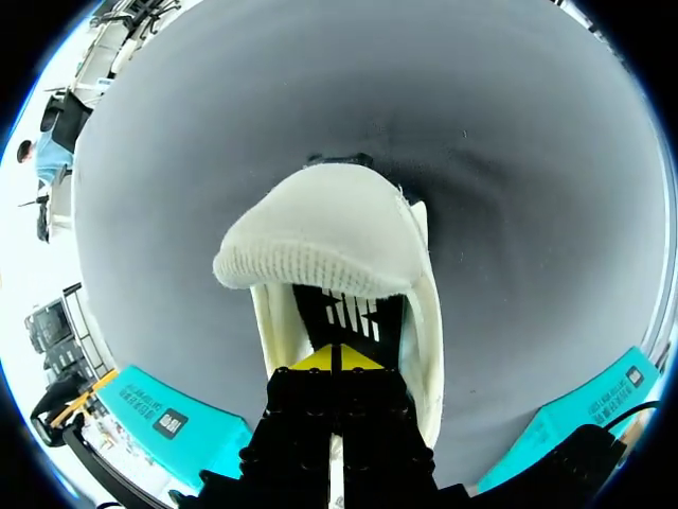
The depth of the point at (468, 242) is 13.9 cm.
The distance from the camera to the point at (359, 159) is 14.0 cm.
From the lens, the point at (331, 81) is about 12.8 cm away.
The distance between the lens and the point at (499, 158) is 11.9 cm.
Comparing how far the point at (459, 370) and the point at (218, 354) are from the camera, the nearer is the point at (459, 370).
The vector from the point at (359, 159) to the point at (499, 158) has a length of 10.5 cm.
